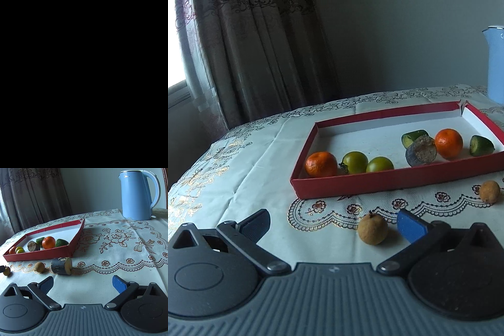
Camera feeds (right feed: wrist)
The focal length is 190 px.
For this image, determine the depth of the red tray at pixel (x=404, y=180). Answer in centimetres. 21.3 centimetres.
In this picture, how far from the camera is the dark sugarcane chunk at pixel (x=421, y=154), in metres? 0.223 metres.
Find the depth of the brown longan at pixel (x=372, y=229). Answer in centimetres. 16.3 centimetres.
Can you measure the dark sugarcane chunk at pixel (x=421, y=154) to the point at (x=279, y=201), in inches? 7.8 inches.
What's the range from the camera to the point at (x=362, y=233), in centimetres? 16.7 centimetres.
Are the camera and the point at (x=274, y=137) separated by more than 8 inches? Yes.
